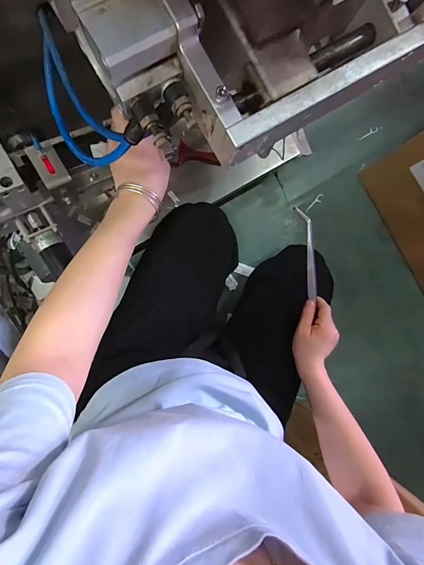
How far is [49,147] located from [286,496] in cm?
44.4

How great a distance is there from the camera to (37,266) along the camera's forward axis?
480 millimetres

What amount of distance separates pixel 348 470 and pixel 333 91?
454 mm

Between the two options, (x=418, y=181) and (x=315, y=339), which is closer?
(x=315, y=339)

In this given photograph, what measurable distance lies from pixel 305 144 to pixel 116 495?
92.1 cm

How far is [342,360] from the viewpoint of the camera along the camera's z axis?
1.015 m

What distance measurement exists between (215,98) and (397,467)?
4.005ft

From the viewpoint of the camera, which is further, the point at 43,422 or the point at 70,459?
the point at 43,422

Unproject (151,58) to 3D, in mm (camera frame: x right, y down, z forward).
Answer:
(-43, -159, 216)

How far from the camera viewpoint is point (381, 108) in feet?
2.965

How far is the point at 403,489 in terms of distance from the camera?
54.5cm

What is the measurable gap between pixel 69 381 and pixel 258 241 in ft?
2.157

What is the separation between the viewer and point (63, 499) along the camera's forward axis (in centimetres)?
16.5

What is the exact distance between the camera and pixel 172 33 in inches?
8.08

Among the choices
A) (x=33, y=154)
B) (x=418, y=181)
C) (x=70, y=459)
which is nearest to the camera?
(x=70, y=459)

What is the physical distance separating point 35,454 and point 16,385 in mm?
65

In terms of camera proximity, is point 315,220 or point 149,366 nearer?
point 149,366

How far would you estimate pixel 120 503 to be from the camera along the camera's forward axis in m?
0.177

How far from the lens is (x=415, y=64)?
90.5cm

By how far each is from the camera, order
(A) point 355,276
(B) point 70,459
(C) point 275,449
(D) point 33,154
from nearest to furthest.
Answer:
(B) point 70,459
(C) point 275,449
(D) point 33,154
(A) point 355,276

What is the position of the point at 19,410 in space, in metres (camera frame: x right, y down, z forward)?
(-0.141, 0.094, 0.222)

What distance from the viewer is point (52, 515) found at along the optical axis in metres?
0.156

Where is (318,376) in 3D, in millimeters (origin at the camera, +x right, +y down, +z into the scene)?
(174, 153, 494)
